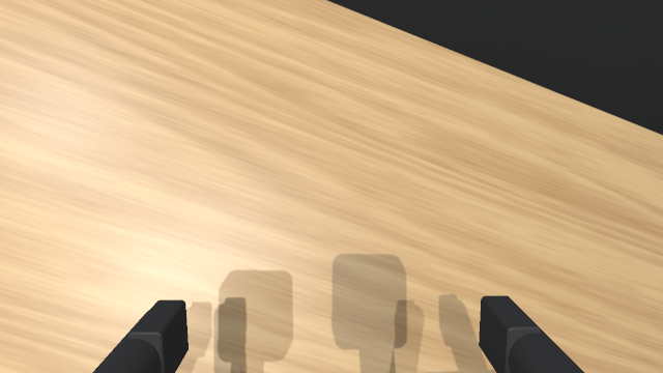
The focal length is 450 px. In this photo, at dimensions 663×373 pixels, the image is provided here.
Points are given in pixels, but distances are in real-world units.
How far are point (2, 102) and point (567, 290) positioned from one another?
0.32m

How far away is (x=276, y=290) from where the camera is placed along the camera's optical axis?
23.3 cm

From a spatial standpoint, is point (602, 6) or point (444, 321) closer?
point (444, 321)

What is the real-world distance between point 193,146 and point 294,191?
0.06 meters

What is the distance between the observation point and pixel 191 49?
251 millimetres

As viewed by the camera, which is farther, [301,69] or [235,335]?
[301,69]

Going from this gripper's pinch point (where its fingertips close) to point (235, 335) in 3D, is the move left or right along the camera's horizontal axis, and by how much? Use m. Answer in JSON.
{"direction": "left", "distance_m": 0.048}

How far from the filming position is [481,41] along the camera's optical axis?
64.5 cm

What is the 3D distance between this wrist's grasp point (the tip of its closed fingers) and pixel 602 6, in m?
0.55

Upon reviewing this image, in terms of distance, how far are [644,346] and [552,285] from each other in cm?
6.7

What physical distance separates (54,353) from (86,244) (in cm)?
5.1

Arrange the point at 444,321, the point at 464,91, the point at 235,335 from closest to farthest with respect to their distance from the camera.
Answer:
1. the point at 235,335
2. the point at 444,321
3. the point at 464,91

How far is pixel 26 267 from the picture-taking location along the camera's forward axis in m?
0.21

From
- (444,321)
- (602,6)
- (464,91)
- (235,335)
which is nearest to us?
(235,335)

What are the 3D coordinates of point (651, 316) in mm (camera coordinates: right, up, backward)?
(191, -78, -271)

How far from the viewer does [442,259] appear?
254 mm

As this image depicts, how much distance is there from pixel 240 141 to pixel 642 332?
259 millimetres

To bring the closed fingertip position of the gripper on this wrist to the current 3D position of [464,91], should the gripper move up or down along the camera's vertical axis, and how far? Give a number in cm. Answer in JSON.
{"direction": "up", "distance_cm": 10.2}

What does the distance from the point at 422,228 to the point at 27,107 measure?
0.708 feet

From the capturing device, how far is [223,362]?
8.69 inches

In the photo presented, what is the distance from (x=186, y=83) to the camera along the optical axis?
0.25m

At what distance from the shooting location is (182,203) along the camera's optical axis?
0.764 feet

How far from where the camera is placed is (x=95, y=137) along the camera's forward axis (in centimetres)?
23.2

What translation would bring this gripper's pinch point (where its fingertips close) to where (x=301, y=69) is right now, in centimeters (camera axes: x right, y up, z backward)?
(-1.8, 11.1, -11.7)

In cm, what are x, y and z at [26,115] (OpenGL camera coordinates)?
(-15.3, 3.6, -22.7)

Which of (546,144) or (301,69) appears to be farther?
(546,144)

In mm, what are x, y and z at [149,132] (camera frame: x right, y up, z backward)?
(-95, 29, -237)
